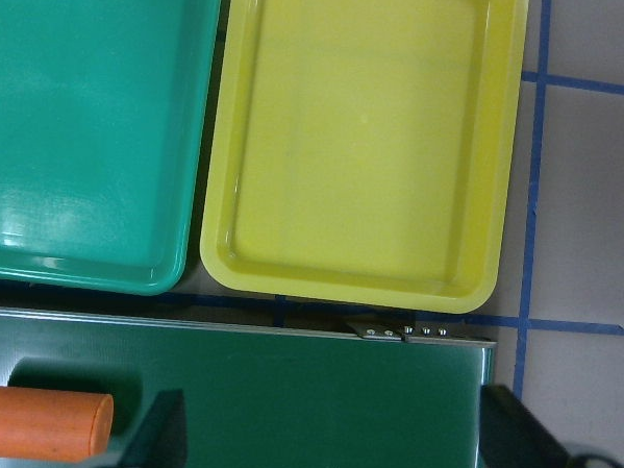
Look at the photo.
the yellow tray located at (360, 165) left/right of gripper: Right.
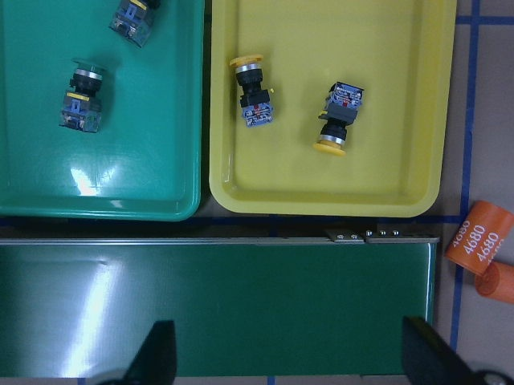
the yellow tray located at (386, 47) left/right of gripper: Right.
